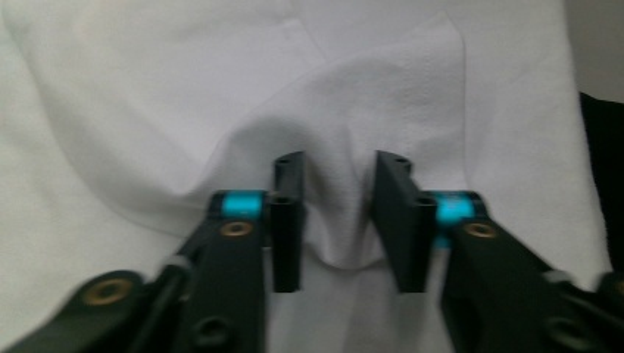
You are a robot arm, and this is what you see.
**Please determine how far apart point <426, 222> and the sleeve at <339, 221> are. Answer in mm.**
27

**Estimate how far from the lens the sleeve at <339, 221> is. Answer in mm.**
94

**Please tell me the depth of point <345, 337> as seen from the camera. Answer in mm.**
93

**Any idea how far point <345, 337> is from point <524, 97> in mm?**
127

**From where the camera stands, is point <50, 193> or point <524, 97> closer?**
point <50, 193>

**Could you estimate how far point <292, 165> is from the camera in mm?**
91

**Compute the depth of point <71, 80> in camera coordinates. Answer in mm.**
147

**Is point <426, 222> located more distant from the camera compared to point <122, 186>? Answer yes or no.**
No

